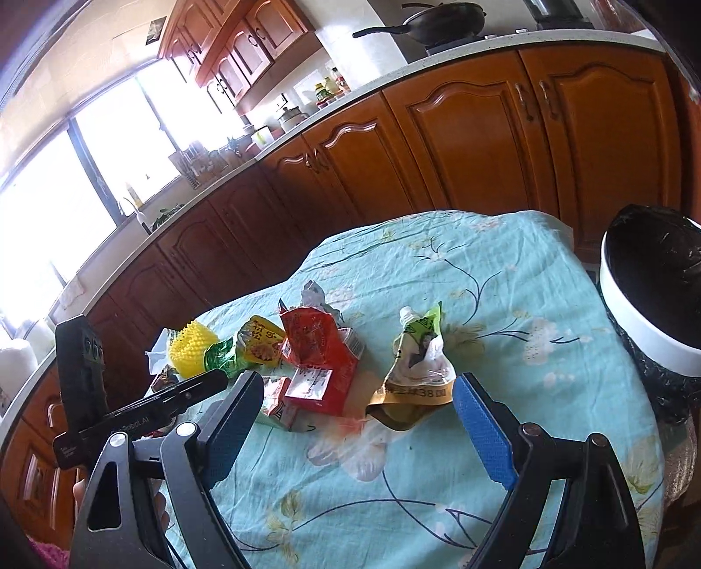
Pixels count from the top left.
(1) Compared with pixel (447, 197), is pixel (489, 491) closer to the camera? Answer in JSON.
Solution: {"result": true}
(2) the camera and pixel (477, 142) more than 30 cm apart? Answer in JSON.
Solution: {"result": true}
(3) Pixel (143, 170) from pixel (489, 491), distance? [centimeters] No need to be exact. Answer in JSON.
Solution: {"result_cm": 219}
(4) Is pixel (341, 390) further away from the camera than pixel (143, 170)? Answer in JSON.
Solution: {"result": false}
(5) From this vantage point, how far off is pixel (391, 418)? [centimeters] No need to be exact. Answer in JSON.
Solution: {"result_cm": 17}
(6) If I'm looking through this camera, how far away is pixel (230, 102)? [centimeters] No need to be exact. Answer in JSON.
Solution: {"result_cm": 139}
